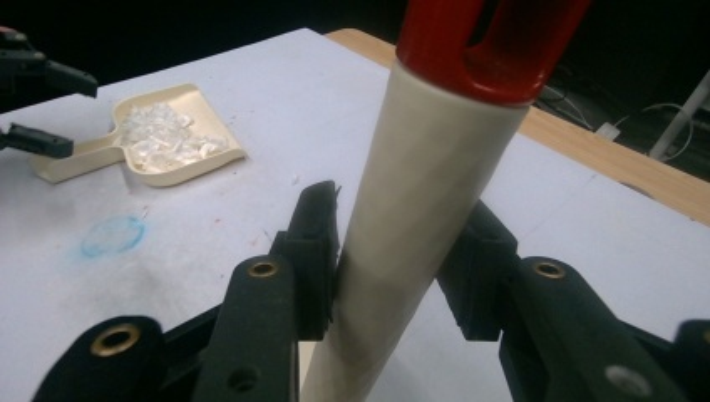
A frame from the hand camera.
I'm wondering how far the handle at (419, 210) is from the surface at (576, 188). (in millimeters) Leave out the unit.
333
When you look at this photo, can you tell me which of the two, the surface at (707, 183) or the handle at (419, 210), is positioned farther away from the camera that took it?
surface at (707, 183)
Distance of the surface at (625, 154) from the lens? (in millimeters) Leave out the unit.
402
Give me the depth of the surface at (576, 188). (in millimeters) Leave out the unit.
338
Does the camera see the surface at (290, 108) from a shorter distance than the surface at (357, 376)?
nope
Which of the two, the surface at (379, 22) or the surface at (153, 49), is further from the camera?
surface at (379, 22)
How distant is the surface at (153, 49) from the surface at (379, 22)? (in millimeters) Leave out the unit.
956
